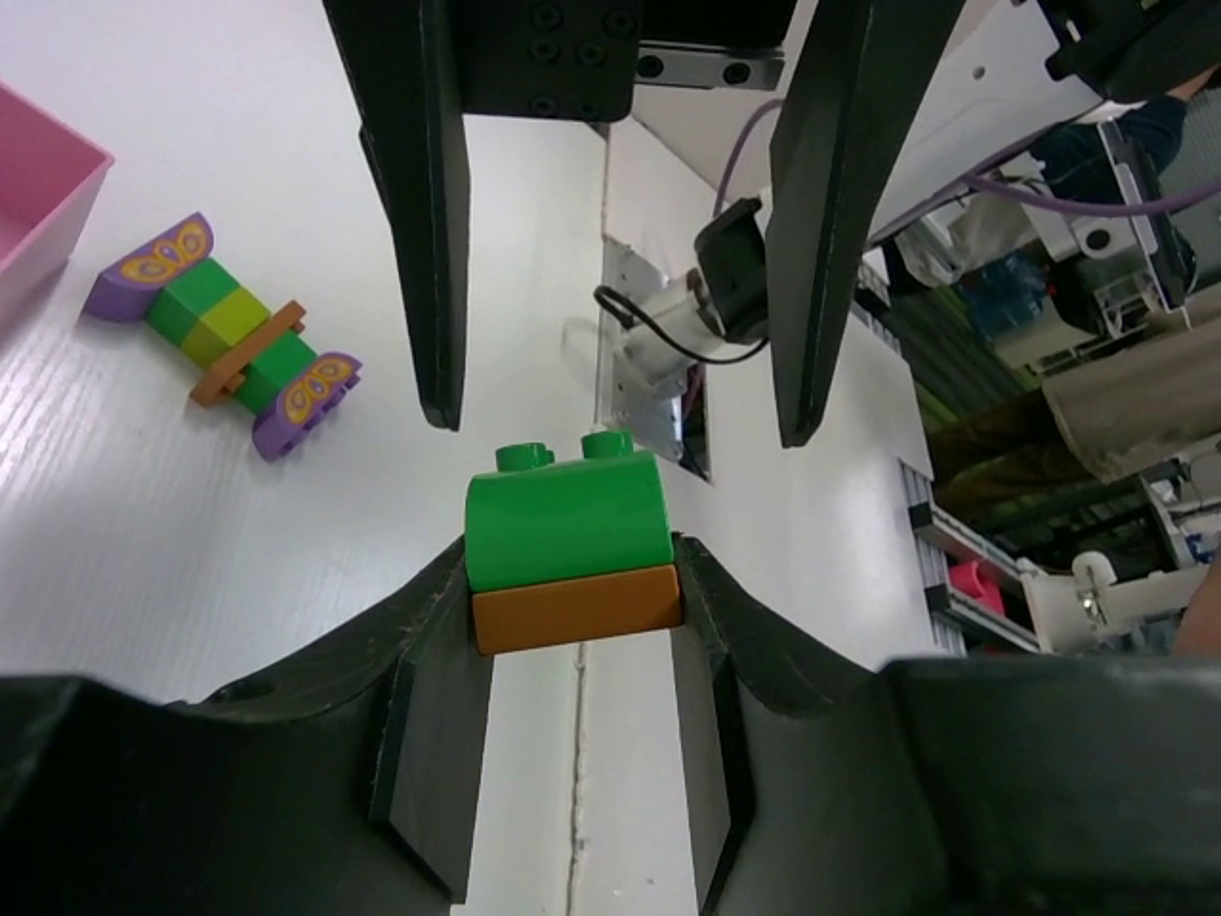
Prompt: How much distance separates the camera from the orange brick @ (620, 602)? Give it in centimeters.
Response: 11.5

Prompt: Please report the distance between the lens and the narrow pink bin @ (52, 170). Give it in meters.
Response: 0.306

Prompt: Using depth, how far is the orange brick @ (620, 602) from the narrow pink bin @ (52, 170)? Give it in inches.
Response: 13.1

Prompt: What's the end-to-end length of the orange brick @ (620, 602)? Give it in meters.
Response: 0.032

